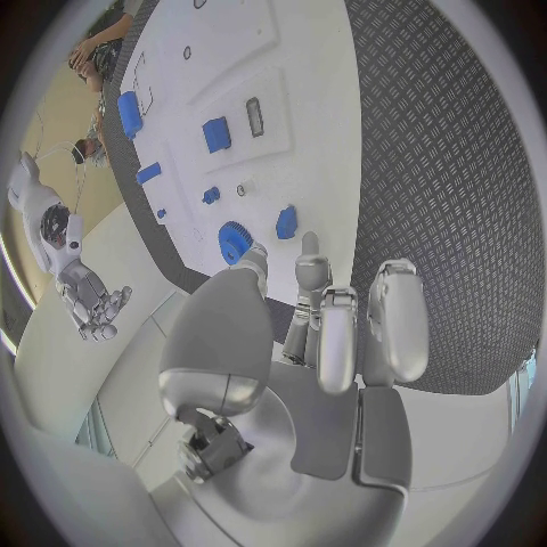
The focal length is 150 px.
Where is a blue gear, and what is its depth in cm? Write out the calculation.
Pixel: (234, 239)
Endpoints: (221, 252), (244, 229)
Size in pixels = sqrt((244 - 221)^2 + (252 - 229)^2) = 33 px
True size ≈ 4.1 cm
Depth = focal length * true size / size in pixels = 150 * 4.1 / 33 = 18.6 cm
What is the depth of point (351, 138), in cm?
8.1
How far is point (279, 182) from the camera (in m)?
0.126
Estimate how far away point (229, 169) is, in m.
0.141
